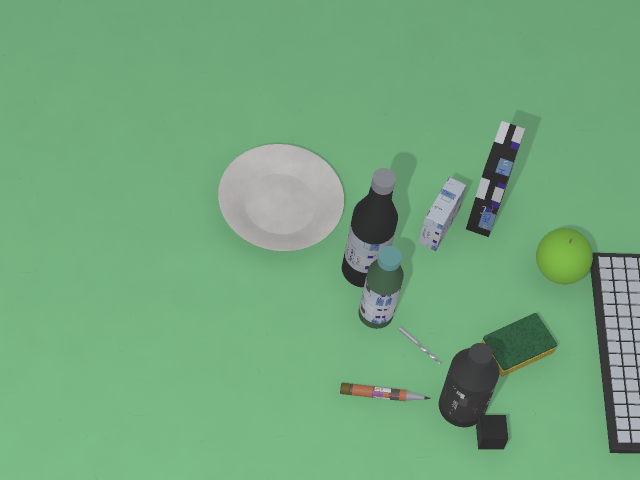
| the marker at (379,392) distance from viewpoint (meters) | 2.64 |
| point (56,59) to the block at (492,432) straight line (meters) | 0.84 |
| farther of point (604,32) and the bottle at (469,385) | point (604,32) |
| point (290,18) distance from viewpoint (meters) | 2.96 |
